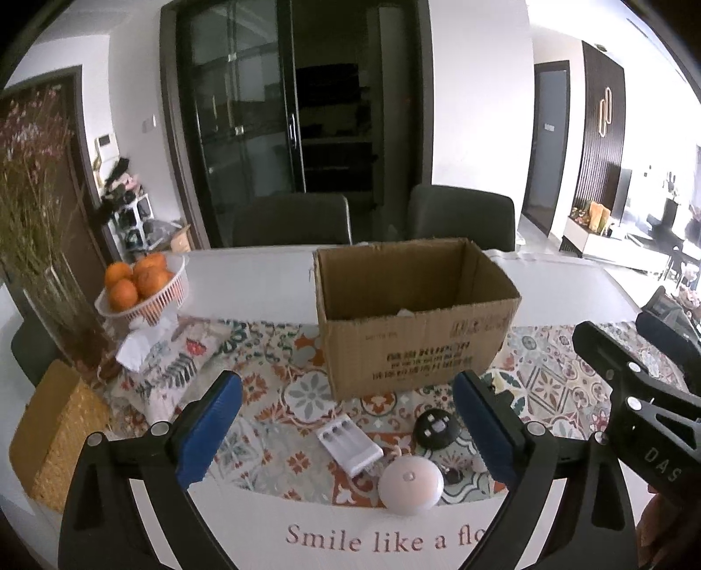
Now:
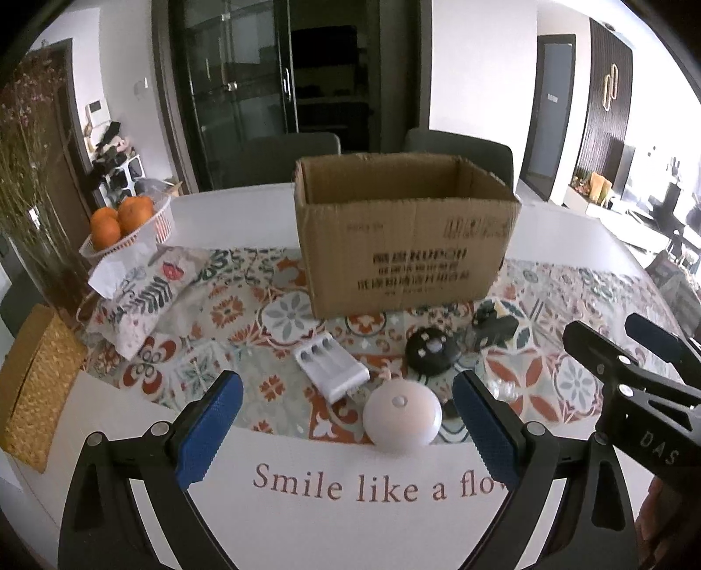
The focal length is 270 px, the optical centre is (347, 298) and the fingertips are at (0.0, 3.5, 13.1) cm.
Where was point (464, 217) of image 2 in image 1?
[468, 320]
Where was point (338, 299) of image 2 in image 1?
[355, 385]
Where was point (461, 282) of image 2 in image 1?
[464, 365]
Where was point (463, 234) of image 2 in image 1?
[467, 332]
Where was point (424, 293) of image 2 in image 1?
[431, 376]
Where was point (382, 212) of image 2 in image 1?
[397, 324]
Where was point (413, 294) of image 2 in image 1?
[421, 378]
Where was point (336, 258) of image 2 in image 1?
[355, 359]
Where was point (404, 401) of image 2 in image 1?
[413, 476]
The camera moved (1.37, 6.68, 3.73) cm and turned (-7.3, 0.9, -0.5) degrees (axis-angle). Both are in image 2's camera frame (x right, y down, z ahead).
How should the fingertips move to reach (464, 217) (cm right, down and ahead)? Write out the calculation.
Same point in image 1: (468, 320)
Lens distortion: too large to triangulate
Estimated depth ≈ 23.2 cm
Right of the camera ≈ 11.1 cm
Down from the camera ≈ -7.7 cm
Offset = (right, down, depth) − fingertips = (11.1, -7.7, 23.2) − (0.0, 3.5, 13.1) = (11.1, -11.2, 10.1) cm
Between the fingers? no
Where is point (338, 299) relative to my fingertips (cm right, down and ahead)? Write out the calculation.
Same point in image 1: (355, 385)
Lens distortion: too large to triangulate
Estimated depth ≈ 29.6 cm
Right of the camera = (x − centre x) × depth / focal length = (338 − 347) × 29.6 / 270 = -1.0 cm
Down from the camera = (y − centre y) × depth / focal length = (299 − 298) × 29.6 / 270 = 0.1 cm
Offset = (right, down, depth) − fingertips = (-1.0, 0.1, 29.6) − (0.0, 3.5, 13.1) = (-1.0, -3.4, 16.5) cm
Between the fingers? no
